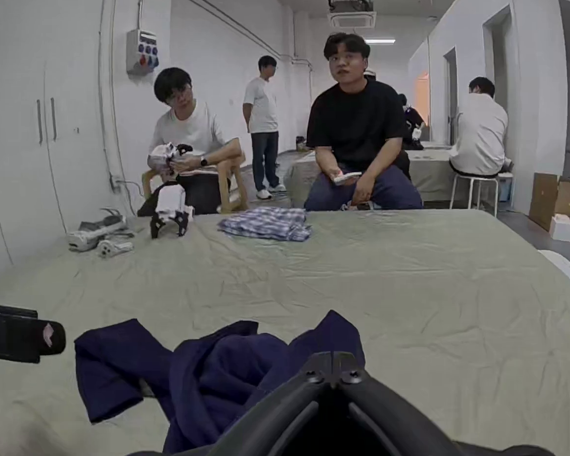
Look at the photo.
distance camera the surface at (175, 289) The depth is 2.0 feet.
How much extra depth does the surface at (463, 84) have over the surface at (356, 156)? Approximately 6.8 feet.
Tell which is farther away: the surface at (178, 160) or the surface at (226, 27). I'd go with the surface at (226, 27).
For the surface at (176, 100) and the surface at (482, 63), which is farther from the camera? The surface at (482, 63) is further away.
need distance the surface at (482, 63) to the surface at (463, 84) The distance is about 2.6 feet.
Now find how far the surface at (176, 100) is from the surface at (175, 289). 3.6 feet or so.
